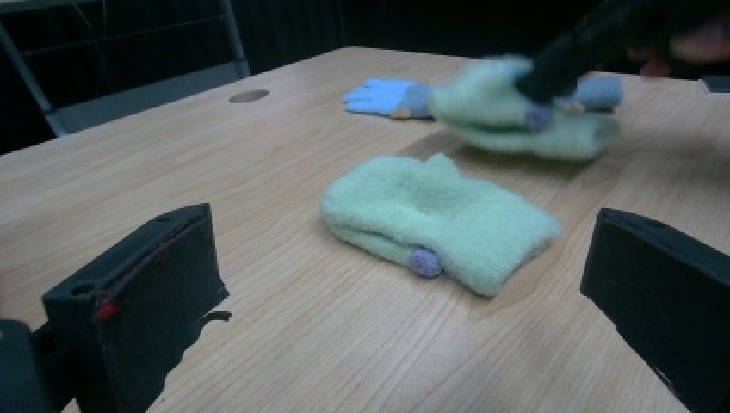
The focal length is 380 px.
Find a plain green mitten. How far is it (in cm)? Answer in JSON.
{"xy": [433, 219], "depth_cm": 18.9}
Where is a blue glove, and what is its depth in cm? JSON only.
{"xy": [393, 98], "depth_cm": 36.9}
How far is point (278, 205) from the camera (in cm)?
24.8
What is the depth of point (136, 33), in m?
1.480
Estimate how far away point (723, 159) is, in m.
0.240
